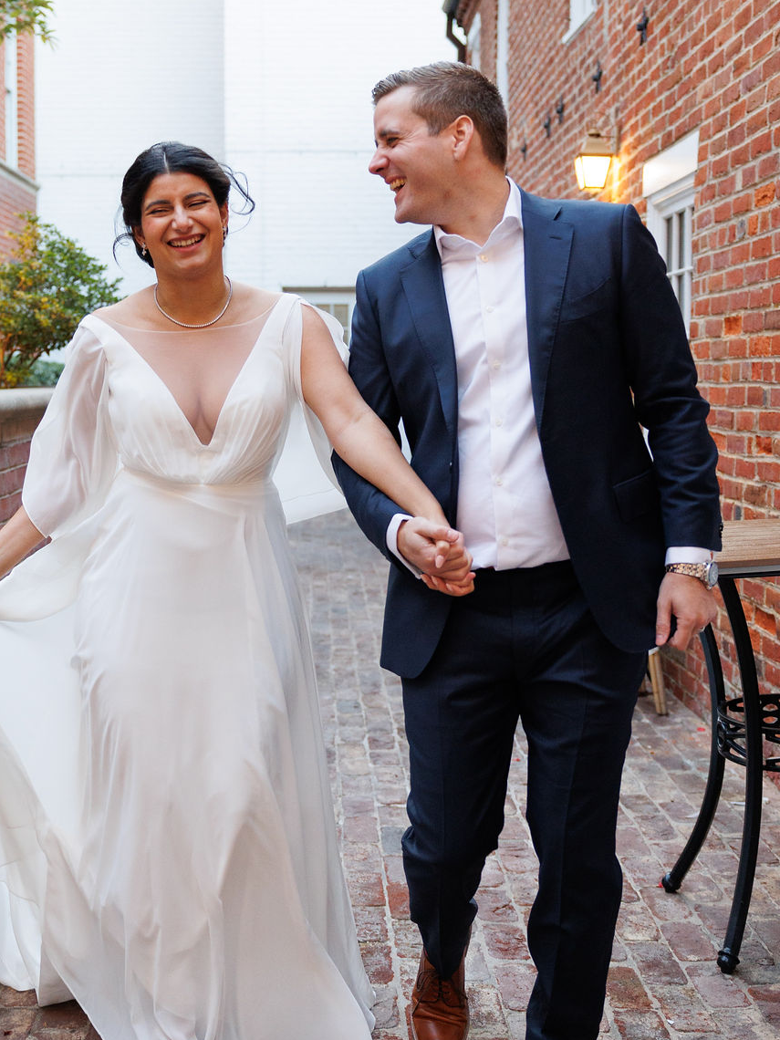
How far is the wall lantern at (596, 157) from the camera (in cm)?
781.2
